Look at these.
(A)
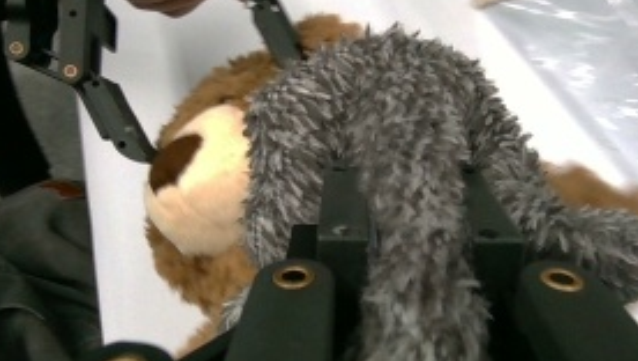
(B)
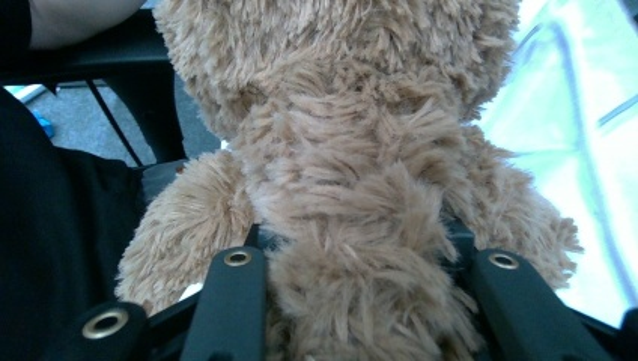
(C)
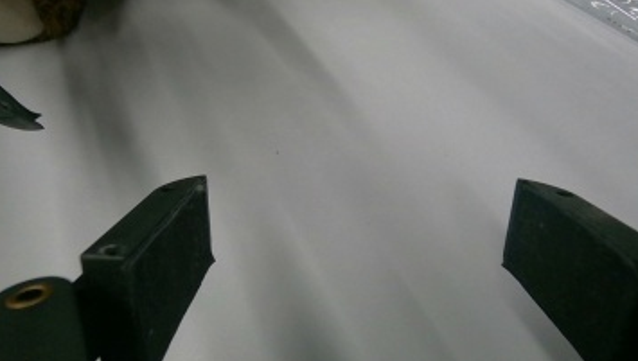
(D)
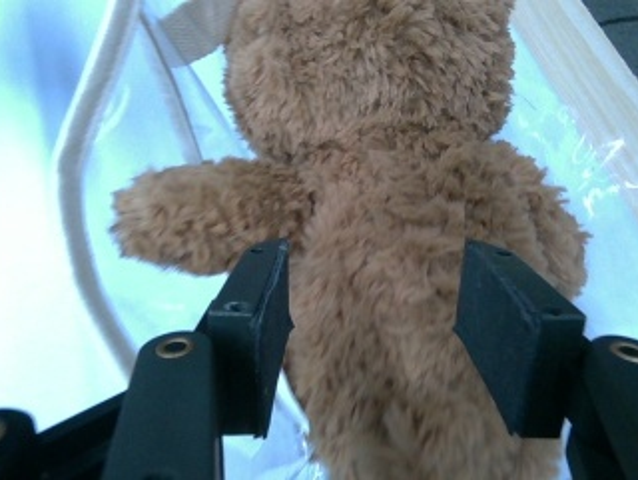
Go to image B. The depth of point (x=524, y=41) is 45.5 centimetres.
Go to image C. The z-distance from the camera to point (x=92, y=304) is 6.6 centimetres.
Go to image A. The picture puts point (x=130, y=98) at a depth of 36.5 centimetres.
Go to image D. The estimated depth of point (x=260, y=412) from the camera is 7.7 centimetres.
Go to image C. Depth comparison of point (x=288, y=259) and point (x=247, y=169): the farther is point (x=247, y=169).
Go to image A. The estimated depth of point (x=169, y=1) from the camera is 26.2 centimetres.
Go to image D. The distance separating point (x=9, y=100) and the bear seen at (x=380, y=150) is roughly 39.2 centimetres.
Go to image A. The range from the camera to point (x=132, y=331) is 27.5 centimetres.
